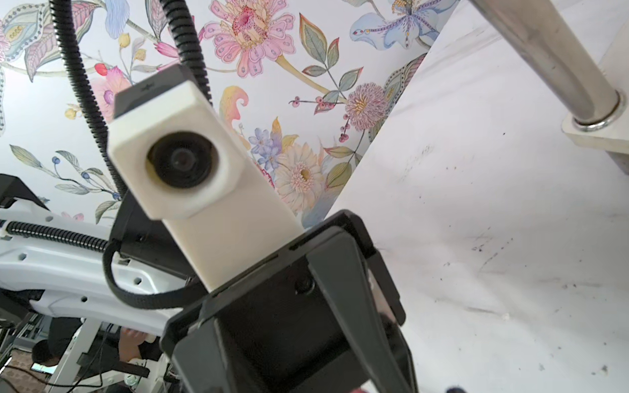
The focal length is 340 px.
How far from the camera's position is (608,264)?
0.759 ft

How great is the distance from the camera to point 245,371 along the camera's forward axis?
0.427ft

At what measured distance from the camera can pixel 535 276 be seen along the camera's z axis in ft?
0.89

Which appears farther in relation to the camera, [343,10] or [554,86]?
[343,10]

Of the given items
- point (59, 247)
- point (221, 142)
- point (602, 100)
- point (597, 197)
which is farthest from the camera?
point (59, 247)

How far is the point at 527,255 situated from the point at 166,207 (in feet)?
0.96

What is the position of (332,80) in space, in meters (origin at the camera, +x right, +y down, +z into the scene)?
(0.037, -0.210, 0.666)

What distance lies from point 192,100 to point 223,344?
80 millimetres

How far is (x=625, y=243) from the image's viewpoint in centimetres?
22.8

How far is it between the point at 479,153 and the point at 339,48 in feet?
1.19

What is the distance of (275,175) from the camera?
0.70 metres

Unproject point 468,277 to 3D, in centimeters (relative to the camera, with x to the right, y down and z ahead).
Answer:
(15.5, 7.6, 32.7)

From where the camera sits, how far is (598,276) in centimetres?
23.3

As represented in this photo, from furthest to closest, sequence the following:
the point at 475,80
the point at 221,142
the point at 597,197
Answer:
the point at 475,80 > the point at 597,197 > the point at 221,142

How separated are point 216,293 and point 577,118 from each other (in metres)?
0.25

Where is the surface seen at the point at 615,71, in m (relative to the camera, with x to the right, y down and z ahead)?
(0.205, -0.079, 0.223)

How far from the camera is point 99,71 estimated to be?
0.59m

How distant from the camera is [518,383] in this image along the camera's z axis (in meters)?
0.25

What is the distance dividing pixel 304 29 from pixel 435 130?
12.00 inches

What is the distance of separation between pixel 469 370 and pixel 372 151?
416 mm

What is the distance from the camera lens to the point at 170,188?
4.61 inches

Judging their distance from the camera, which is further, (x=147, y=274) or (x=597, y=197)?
(x=597, y=197)

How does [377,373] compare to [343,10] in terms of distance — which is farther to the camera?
[343,10]
